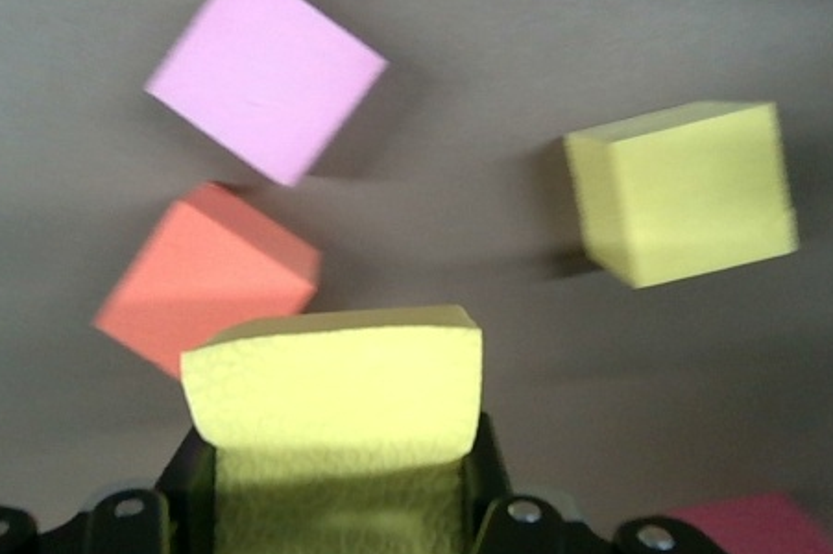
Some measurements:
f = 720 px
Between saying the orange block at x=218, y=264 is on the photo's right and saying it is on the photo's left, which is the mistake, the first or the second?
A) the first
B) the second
A) the first
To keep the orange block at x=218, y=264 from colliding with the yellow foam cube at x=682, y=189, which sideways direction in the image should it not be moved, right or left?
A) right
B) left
A) right
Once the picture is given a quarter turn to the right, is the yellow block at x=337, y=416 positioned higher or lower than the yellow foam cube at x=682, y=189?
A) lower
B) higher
B) higher
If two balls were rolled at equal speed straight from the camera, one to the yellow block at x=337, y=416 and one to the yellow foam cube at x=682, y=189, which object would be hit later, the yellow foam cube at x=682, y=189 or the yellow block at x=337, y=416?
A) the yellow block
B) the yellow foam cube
B) the yellow foam cube
